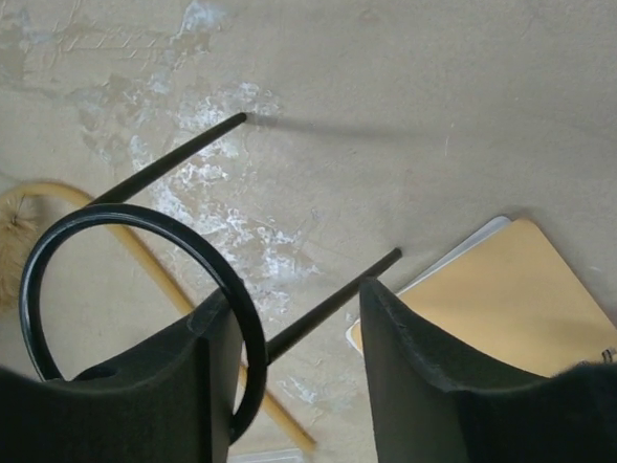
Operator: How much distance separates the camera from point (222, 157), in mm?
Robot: 245 mm
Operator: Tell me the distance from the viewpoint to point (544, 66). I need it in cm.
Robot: 19.5 cm
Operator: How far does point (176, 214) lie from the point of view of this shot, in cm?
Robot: 26.1 cm
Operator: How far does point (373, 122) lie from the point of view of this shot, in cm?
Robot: 21.9 cm
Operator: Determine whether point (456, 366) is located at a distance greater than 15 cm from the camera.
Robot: no
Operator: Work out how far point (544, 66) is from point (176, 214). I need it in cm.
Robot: 19.8 cm
